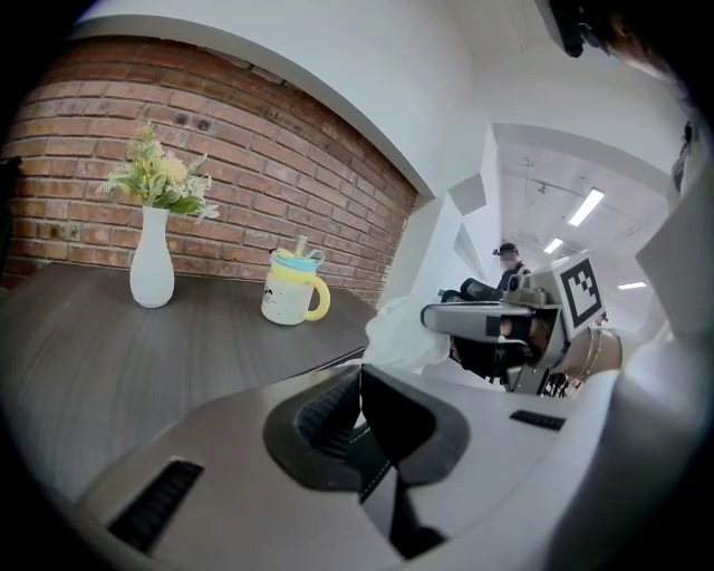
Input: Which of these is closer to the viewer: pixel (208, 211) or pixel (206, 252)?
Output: pixel (208, 211)
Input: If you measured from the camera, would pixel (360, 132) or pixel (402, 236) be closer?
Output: pixel (360, 132)
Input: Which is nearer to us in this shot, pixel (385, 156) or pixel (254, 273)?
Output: pixel (254, 273)
